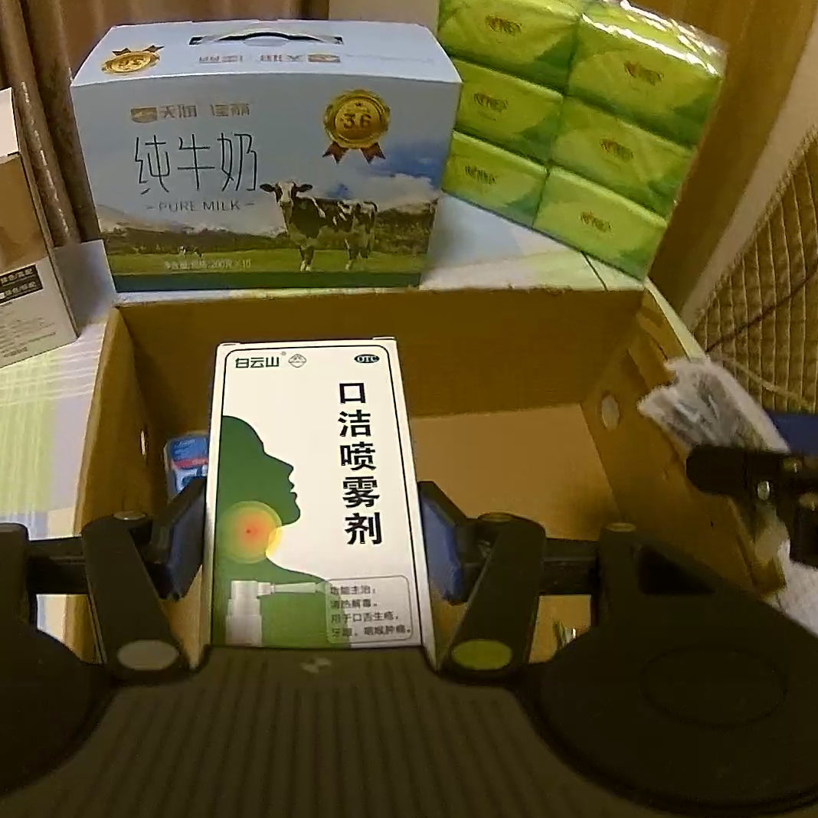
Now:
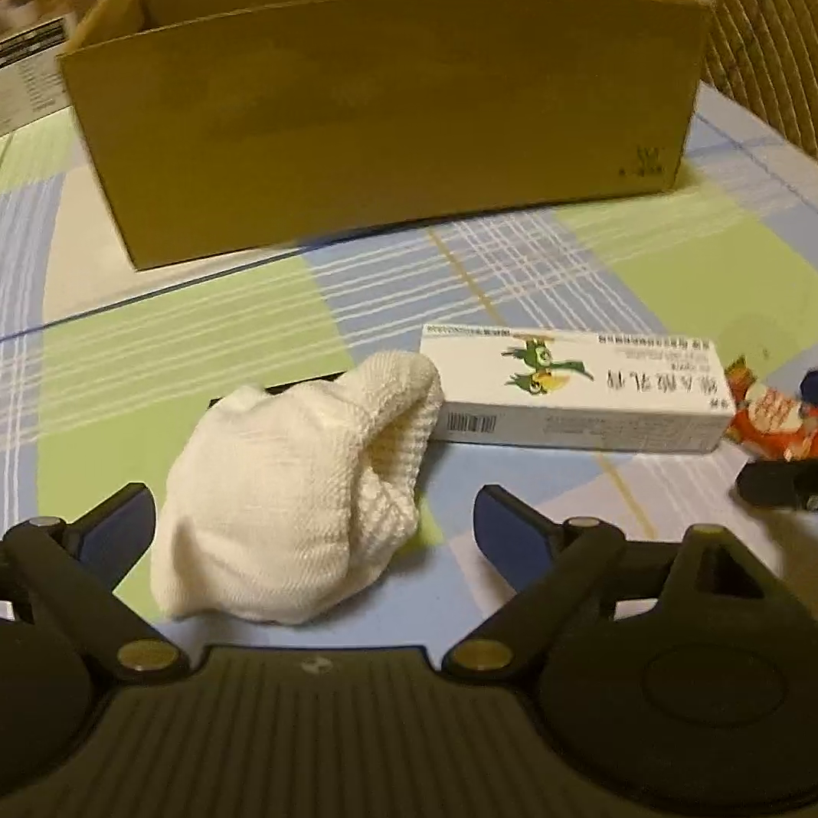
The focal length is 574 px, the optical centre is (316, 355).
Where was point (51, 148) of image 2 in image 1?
[27, 448]
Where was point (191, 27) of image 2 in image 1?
hidden
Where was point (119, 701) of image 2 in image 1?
on the gripper
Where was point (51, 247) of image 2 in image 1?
hidden
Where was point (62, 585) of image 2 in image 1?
on the gripper
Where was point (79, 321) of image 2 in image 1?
hidden
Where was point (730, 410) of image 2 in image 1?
out of view
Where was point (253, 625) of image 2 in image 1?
out of view
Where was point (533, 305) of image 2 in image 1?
hidden
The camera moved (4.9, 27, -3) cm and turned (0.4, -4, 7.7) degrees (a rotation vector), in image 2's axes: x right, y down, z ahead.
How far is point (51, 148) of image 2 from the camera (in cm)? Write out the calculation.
Same point in image 1: (27, 448)
Lens distortion: too large to triangulate
Depth by eye ≈ 42.1 cm
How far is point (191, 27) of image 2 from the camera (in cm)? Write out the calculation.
Same point in image 1: hidden, so can't triangulate
Depth by eye ≈ 20.2 cm
